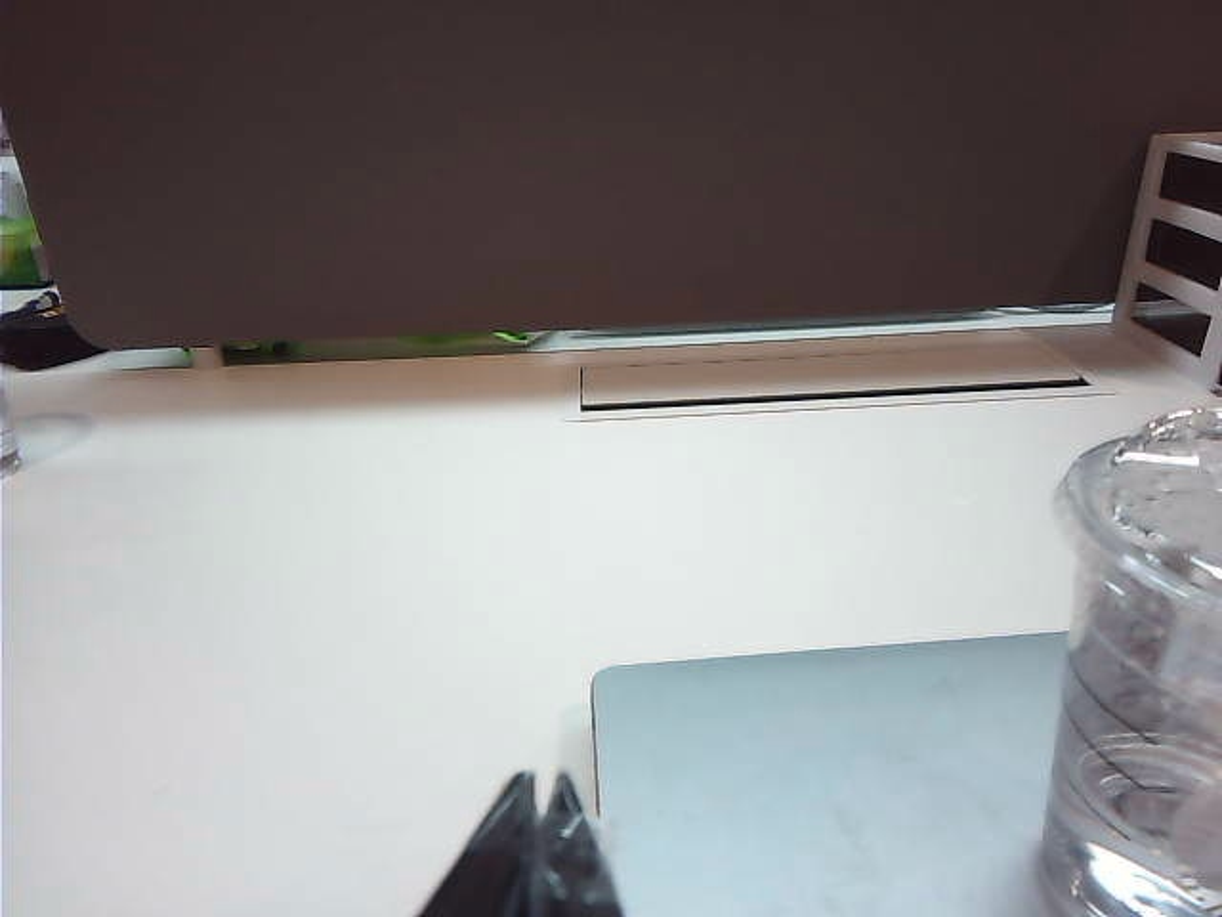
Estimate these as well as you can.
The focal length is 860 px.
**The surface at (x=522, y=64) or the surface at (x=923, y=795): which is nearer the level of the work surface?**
The surface at (x=923, y=795) is lower.

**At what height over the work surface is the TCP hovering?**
The drop is 16.7 centimetres.

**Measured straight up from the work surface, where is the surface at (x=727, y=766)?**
Its height is 2.2 centimetres.

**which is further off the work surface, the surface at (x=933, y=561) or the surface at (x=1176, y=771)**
It's the surface at (x=1176, y=771).

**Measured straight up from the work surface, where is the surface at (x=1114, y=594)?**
Its height is 12.8 centimetres.

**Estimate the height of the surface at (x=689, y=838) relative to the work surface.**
Its height is 2.2 centimetres.

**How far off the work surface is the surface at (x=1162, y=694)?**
It's 10.8 centimetres up.

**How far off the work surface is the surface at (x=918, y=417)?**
It's 0.0 centimetres up.

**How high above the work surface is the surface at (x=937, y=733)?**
It's 2.2 centimetres up.

